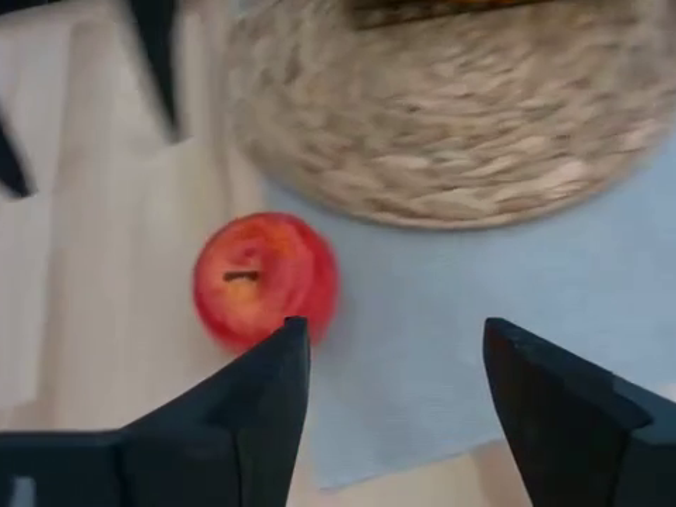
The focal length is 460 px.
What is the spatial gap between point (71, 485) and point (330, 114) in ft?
1.10

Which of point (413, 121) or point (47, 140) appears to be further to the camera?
point (47, 140)

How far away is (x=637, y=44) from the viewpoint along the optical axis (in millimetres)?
339

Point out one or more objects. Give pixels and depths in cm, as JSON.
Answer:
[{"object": "apple", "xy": [266, 276], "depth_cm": 23.5}, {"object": "grey mat", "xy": [617, 283], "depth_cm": 27.2}, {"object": "round woven mat", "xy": [462, 113], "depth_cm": 33.3}]

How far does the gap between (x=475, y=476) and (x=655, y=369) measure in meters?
0.12

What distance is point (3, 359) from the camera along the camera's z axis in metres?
0.31

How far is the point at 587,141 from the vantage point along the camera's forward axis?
30.7cm

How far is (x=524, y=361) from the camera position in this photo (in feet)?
0.27

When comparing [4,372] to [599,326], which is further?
[4,372]

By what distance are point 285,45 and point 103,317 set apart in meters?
0.26

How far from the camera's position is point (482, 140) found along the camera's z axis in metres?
0.32

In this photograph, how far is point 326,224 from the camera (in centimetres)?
31.9

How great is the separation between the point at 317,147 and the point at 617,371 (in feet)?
0.79

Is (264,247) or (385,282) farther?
(385,282)

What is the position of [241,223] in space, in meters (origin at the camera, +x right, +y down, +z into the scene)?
(-0.052, -0.016, 0.252)

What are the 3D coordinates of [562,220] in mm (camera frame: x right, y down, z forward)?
(149, -22, 296)

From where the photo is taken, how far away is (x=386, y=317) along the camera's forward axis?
0.927 ft

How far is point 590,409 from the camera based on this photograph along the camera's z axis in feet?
0.21
